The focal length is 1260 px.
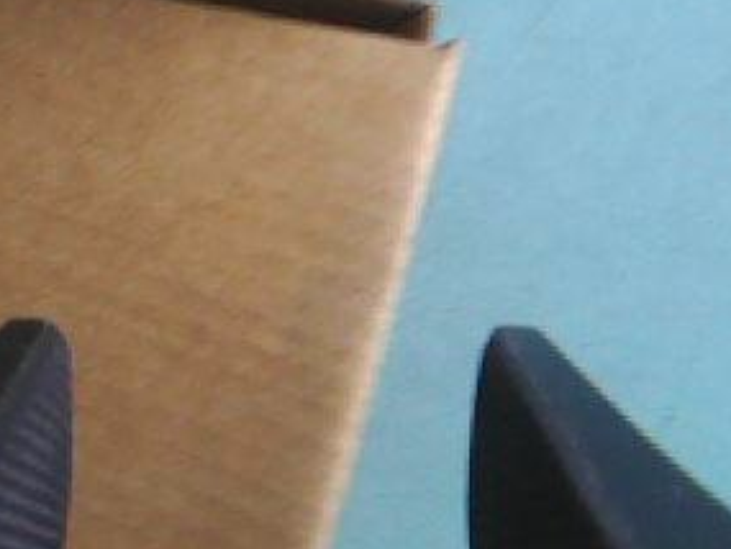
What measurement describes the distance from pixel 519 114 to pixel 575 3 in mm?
30

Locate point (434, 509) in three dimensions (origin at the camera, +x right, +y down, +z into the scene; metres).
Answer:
(0.015, 0.052, 0.302)

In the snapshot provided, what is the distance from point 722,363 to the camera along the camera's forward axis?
314mm

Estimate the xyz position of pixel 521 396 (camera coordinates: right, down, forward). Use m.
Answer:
(0.012, 0.010, 0.107)

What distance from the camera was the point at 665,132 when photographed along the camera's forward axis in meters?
0.308

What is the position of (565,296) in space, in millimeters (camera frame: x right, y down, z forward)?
(46, 5, 306)

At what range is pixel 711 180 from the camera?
311 mm

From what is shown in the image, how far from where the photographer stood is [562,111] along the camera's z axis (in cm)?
30.3

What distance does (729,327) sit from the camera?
31.4 cm

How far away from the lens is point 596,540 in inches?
3.55

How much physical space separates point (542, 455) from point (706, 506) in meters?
0.013

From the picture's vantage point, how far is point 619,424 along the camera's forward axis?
0.343 ft

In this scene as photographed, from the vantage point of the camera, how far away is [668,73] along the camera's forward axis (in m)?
0.308

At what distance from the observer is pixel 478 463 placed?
12.2cm
